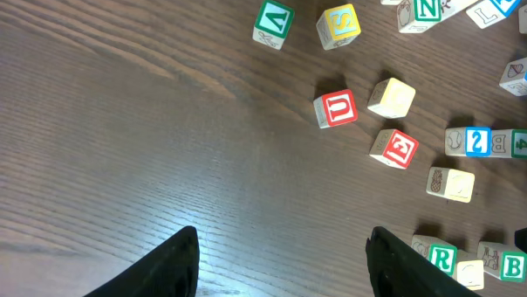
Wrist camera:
1. If this image were split down the middle into two tiles, which tile would lack the pale block @ <450, 183>, left or right?
left
2. If the photo were flipped horizontally, which side would the pale block @ <450, 183> be on, right or left?
left
